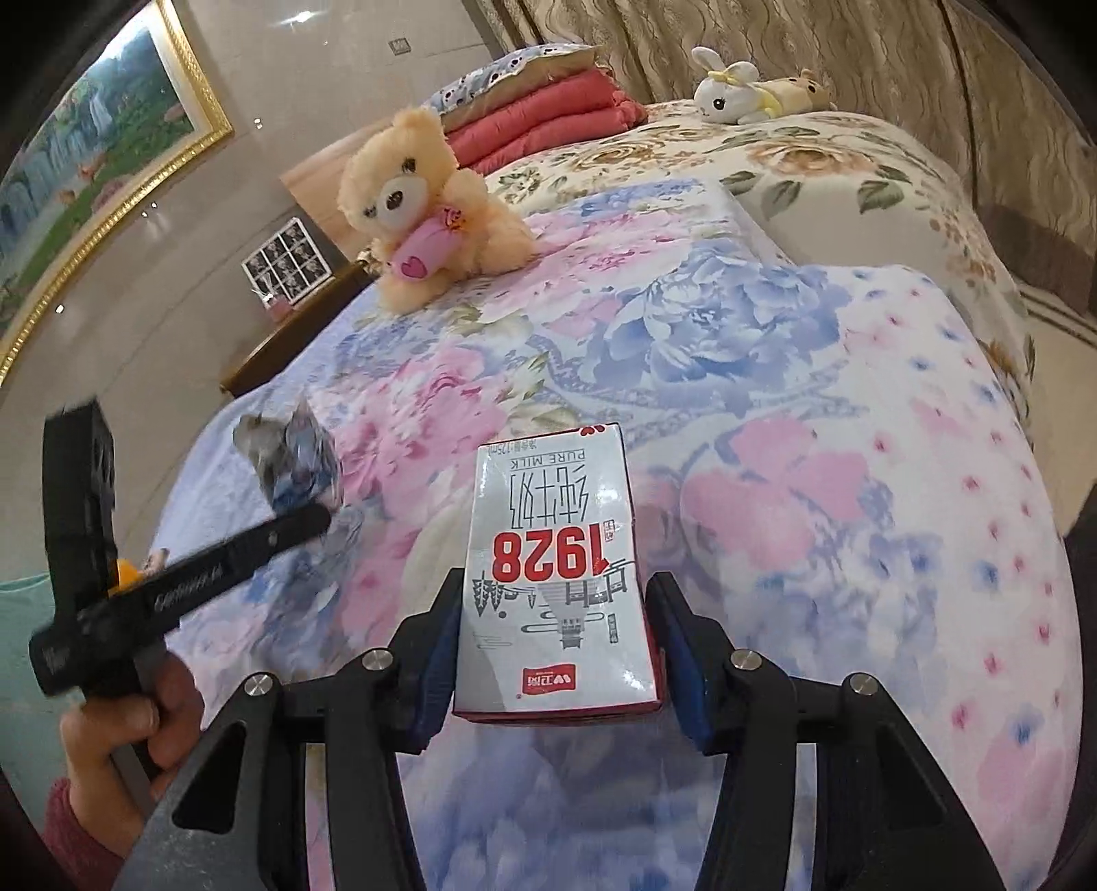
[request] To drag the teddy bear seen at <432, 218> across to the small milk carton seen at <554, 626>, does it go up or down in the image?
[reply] Down
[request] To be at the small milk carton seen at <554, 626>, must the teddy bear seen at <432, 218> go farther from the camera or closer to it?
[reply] Closer
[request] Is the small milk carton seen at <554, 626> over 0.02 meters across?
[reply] Yes
